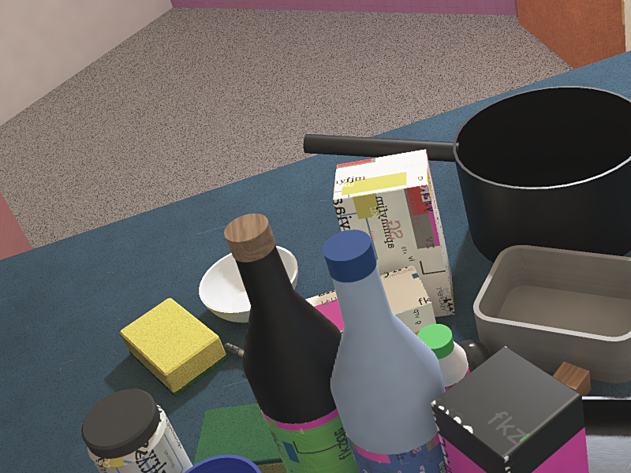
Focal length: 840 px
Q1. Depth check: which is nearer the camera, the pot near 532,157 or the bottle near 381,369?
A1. the bottle

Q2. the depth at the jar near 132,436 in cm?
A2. about 65.4 centimeters

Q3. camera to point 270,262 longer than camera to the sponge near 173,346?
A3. no

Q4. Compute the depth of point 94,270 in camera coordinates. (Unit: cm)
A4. about 110.5 centimeters

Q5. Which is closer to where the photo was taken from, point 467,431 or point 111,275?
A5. point 467,431

